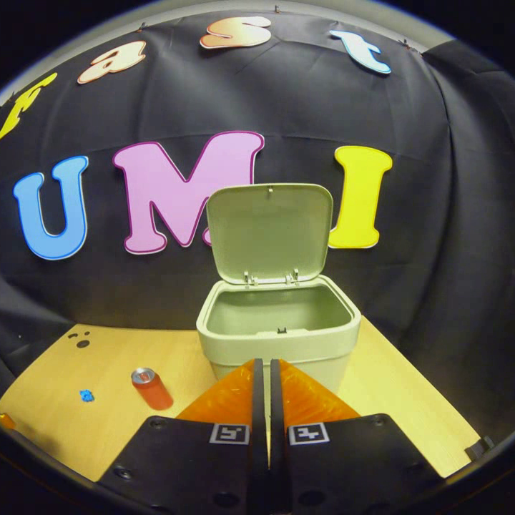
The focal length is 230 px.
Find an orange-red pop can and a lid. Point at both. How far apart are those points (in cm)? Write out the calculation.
Orange-red pop can: pixel (147, 381), depth ≈ 33.8 cm
Lid: pixel (268, 219), depth ≈ 35.1 cm
Difference across the image ≈ 39.7 cm
Depth difference = 35.1 - 33.8 = 1.3 cm
Straight-line distance = √(difference across the image² + depth difference²) = √(39.7² + 1.3²) = 39.7 cm
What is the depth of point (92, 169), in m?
0.393
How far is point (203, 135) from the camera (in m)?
0.412
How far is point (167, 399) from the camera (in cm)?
35.9
